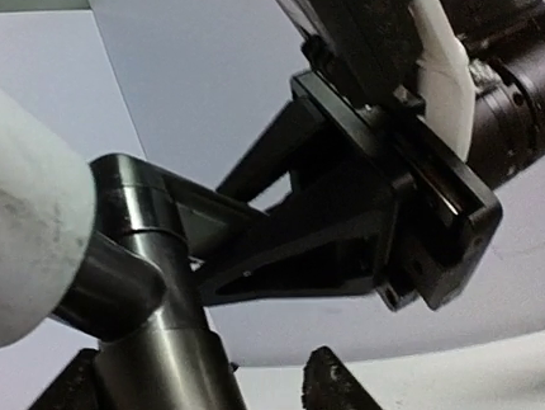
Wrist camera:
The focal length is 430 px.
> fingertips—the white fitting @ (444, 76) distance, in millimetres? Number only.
95
